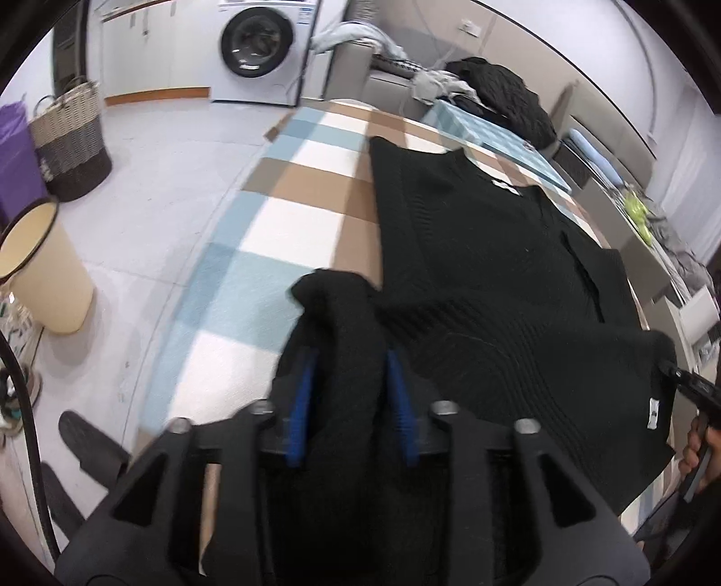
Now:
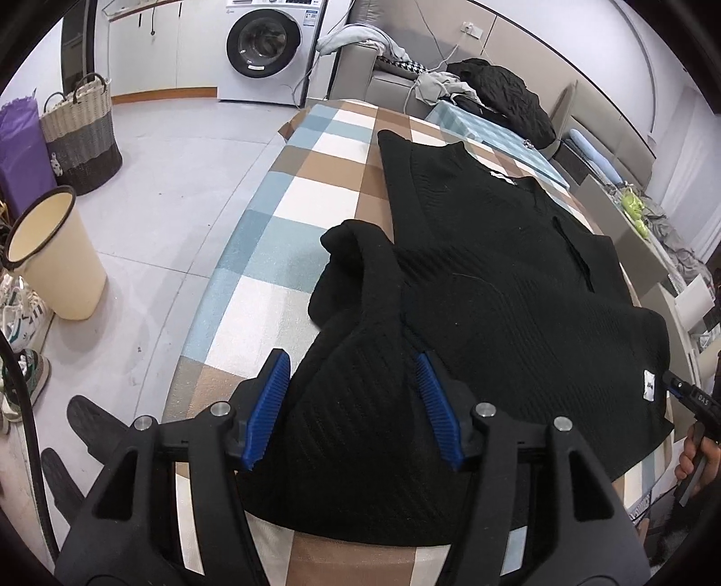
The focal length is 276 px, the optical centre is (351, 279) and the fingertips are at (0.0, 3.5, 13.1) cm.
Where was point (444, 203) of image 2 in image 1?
[440, 224]
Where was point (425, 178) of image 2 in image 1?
[419, 194]
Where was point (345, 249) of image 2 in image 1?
[315, 308]
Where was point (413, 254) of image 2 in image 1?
[402, 311]
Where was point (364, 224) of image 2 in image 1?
[338, 274]
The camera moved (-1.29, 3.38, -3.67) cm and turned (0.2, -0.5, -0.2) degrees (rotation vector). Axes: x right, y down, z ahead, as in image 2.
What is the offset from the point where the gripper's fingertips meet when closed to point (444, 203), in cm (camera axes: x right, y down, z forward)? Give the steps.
In image 1: (440, 224)
Lens distortion: too large to triangulate
Depth by eye ~ 27.0 cm
Right of the camera ~ 9.7 cm
Down from the camera ~ -8.0 cm
From the fingertips = (right, down, depth) - fingertips = (9.7, -8.0, 27.0) - (0.0, 3.5, 13.1) = (9.7, -11.5, 13.9) cm
Is that point where the fingertips would close? no
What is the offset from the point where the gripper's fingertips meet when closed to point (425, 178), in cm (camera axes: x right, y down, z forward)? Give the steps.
In image 1: (419, 194)
Lens distortion: too large to triangulate
Depth by eye ~ 29.0 cm
Right of the camera ~ 8.4 cm
Down from the camera ~ -11.5 cm
From the fingertips = (right, down, depth) - fingertips = (8.4, -11.5, 29.0) - (0.0, 3.5, 13.1) = (8.4, -15.0, 15.9) cm
Is that point where the fingertips would close? no
